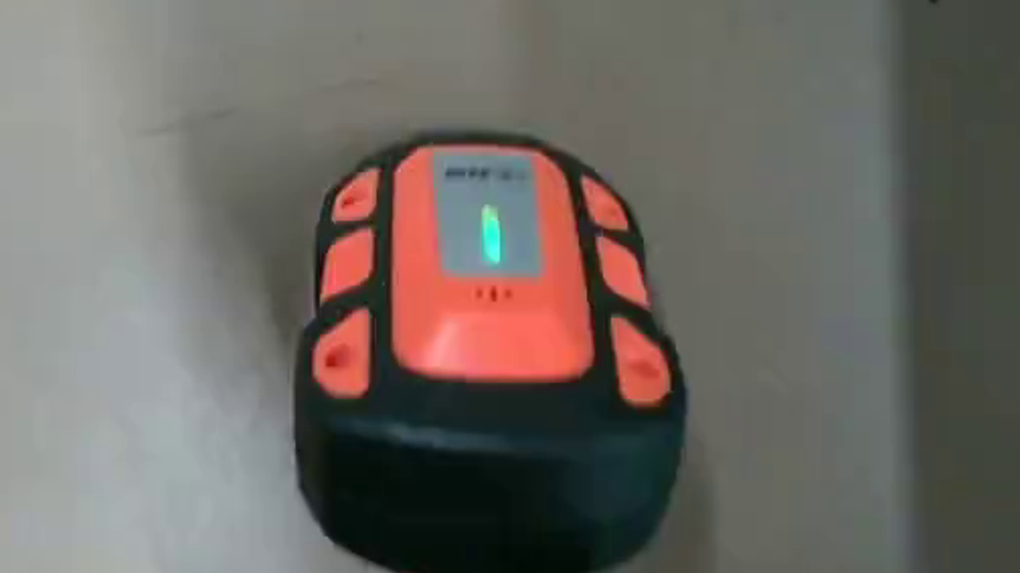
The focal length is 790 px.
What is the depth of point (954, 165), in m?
0.20
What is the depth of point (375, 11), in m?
0.19
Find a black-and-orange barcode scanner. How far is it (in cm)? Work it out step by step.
Pixel: (488, 385)
Endpoints: (300, 484), (670, 484)
Size in the image = 670 - 300 = 370 px
True size: about 6.0 cm
Distance from the camera = focal length * true size / size in the image = 790 * 6.0 / 370 = 12.8 cm
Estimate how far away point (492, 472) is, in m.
0.12
